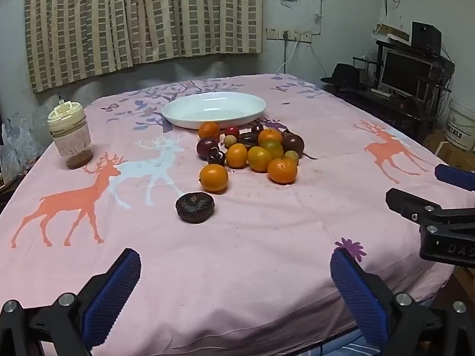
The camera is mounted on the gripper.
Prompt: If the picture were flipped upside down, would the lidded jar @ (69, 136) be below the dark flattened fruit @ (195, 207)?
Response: Yes

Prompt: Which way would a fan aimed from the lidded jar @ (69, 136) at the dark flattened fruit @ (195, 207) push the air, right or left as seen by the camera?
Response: Right

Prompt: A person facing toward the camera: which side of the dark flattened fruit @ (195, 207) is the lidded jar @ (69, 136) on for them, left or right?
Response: Right

